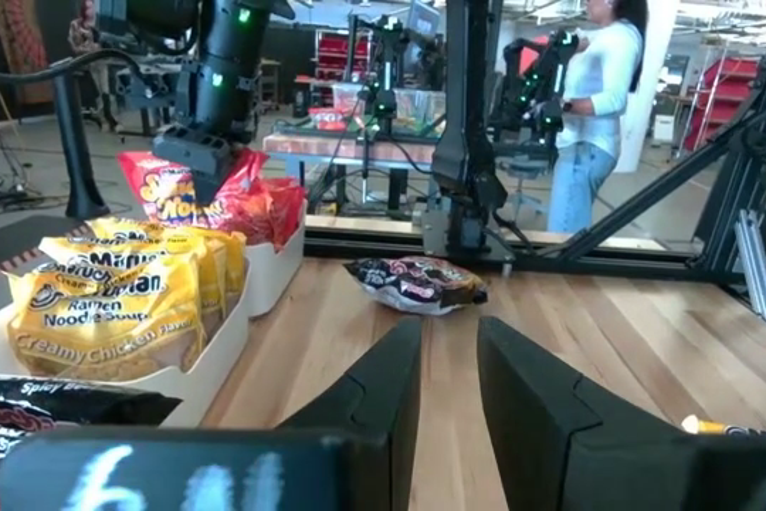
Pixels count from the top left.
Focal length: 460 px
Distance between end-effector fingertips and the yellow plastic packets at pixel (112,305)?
30.4 cm
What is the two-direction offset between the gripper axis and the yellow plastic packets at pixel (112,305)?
left by 22.1 cm, down by 8.4 cm
